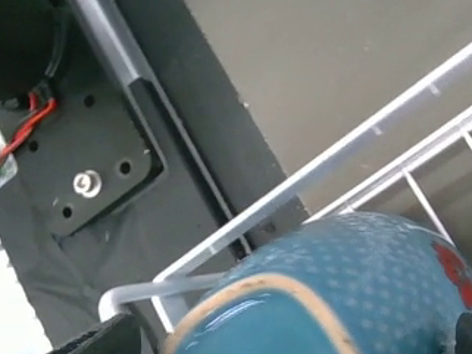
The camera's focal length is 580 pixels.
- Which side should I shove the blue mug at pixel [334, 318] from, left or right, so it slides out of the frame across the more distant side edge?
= right
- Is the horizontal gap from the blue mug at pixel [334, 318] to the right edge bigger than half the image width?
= no
